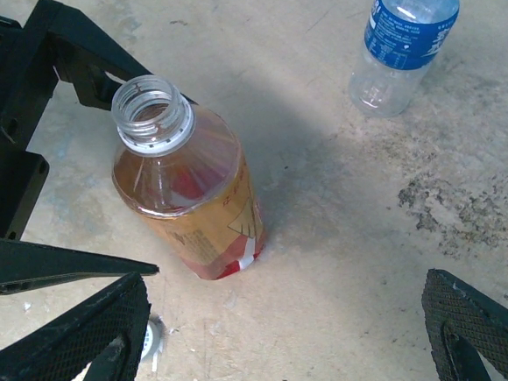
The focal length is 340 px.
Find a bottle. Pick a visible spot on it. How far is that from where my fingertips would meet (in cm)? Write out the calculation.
Where the fingertips would meet: pixel (285, 289), depth ≈ 9.6 cm
Bottle: pixel (415, 8), depth ≈ 24.5 cm
Forward = object depth - fingertip depth = 24.5 - 9.6 = 14.9 cm
Right of the fingertips ≈ 9.6 cm
Down from the fingertips ≈ -15.1 cm
Distance = sqrt(forward^2 + right^2 + down^2) = sqrt(14.9^2 + 9.6^2 + (-15.1)^2) = 23.3 cm
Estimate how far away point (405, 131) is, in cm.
34.2
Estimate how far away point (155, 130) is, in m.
0.132
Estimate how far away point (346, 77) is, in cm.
37.3
